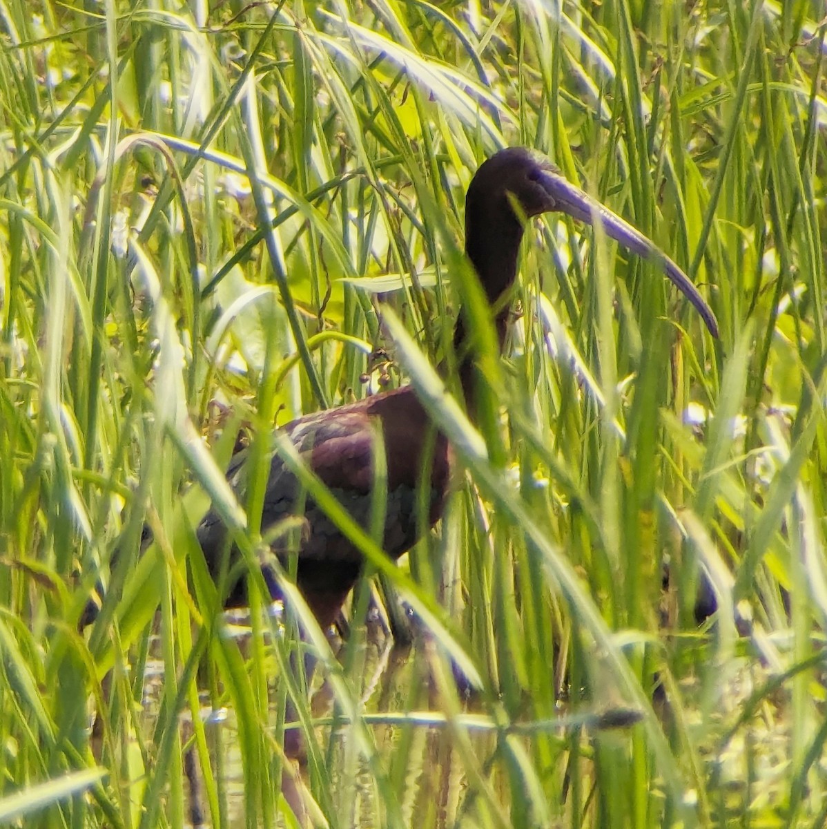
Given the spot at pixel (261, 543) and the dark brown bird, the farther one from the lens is the dark brown bird.
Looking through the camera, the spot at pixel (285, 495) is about 4.2ft away.
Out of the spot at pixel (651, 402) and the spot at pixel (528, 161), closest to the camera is the spot at pixel (651, 402).
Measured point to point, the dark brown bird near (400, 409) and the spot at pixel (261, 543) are 1.5ft apart.
